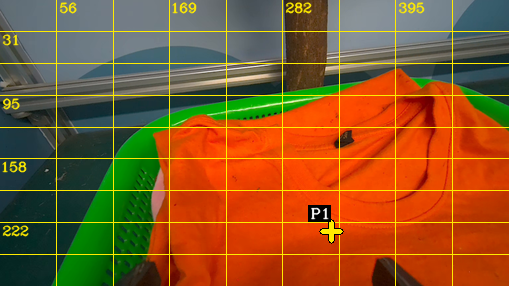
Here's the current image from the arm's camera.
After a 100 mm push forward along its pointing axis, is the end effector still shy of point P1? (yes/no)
no
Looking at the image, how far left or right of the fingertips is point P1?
right by 44 mm
